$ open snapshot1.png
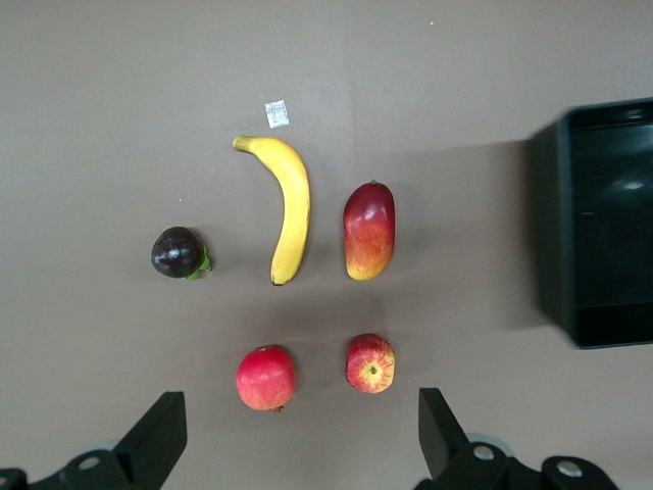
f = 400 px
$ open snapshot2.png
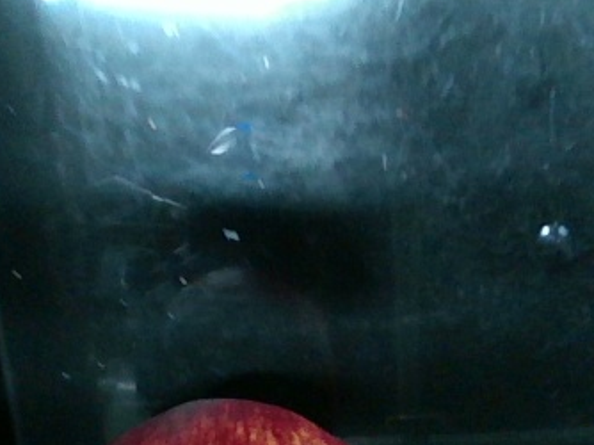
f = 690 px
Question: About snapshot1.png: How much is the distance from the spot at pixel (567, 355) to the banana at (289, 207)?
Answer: 45.1 centimeters.

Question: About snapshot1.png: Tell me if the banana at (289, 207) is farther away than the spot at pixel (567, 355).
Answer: No.

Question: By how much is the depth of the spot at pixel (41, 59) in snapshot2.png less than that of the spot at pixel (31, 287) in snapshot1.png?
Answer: 35.0 centimeters.

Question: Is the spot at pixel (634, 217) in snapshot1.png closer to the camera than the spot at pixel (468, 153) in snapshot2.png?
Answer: No.

